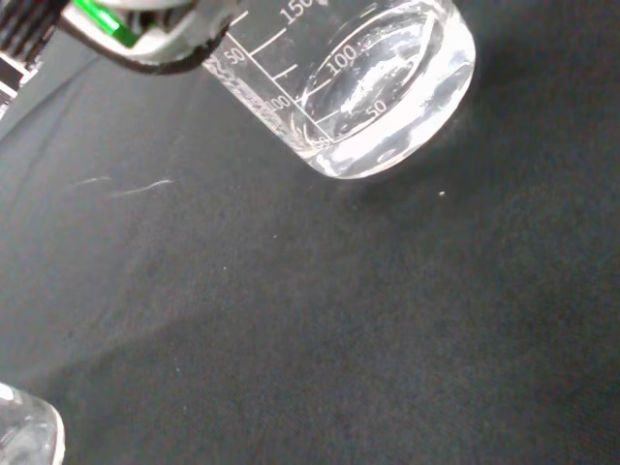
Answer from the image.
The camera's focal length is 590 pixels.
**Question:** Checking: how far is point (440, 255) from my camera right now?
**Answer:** I'd say 0.148 m.

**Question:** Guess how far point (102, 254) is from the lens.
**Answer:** It's about 0.291 m away.

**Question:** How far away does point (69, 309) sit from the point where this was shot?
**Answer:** The depth is 0.279 m.

